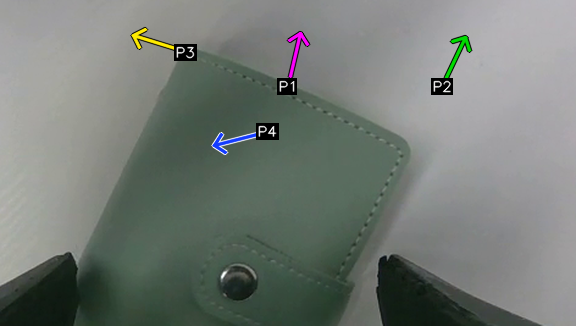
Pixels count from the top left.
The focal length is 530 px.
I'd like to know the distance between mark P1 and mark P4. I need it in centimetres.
Around 5.5 cm.

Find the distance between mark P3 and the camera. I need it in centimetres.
Around 17.8 cm.

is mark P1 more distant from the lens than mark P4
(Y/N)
Y.

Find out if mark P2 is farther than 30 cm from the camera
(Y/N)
N.

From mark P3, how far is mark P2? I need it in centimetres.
Around 10.6 cm.

